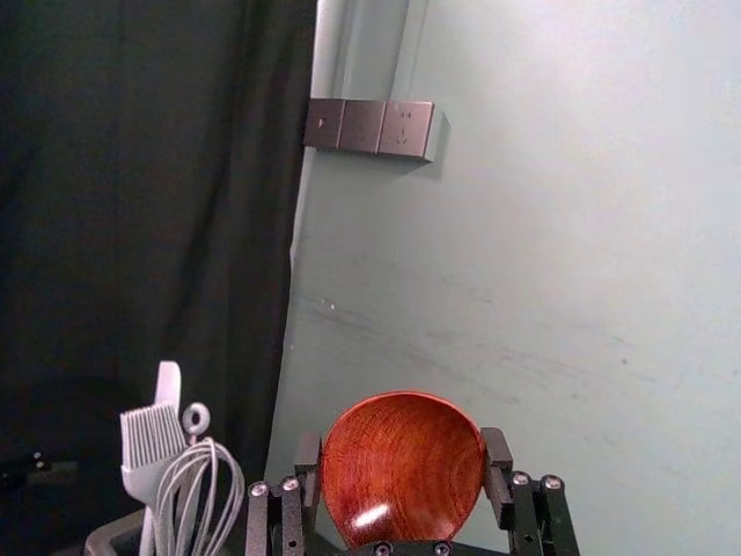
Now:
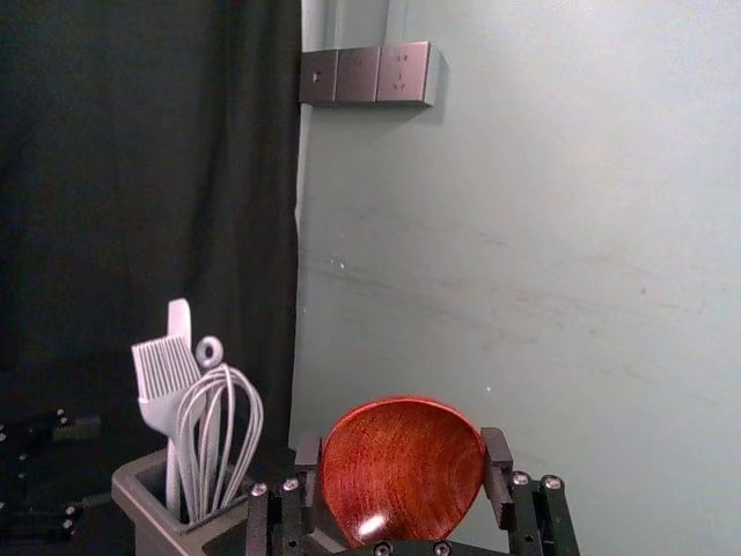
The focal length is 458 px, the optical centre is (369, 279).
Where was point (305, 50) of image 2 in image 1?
[313, 96]
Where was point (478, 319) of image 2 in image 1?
[462, 372]
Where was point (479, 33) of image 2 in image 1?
[482, 99]
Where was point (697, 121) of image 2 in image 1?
[681, 205]
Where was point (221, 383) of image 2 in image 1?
[206, 459]
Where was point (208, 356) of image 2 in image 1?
[195, 422]
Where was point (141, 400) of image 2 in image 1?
[124, 468]
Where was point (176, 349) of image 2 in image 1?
[164, 418]
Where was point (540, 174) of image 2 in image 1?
[531, 238]
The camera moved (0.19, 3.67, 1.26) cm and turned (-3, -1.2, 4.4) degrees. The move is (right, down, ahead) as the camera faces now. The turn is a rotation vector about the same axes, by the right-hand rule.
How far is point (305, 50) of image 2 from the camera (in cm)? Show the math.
Same point in image 1: (313, 96)
Lens distortion: small
With the camera's turn undone = (313, 96) rotated by (3, 1.2, -4.4) degrees = (306, 73)
Shift in y = 73 - 50 = 23 px
Pixels from centre = 73 - 279 = -206 px
Depth = (focal length * move down - pixels from centre * move ahead) / shift = (458 * 3.67 - (-206) * 1.26) / 23 = (1680.86 - (-259.56)) / 23 = 1940.42 / 23 = 84.4 cm
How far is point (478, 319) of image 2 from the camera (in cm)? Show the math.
Same point in image 1: (462, 372)
Lens distortion: small
With the camera's turn undone = (462, 372) rotated by (3, 1.2, -4.4) degrees = (477, 340)
Shift in y = 340 - 319 = 21 px
Pixels from centre = 340 - 279 = 61 px
Depth = (focal length * move down - pixels from centre * move ahead) / shift = (458 * 3.67 - 61 * 1.26) / 21 = (1680.86 - 76.86) / 21 = 1604 / 21 = 76.4 cm
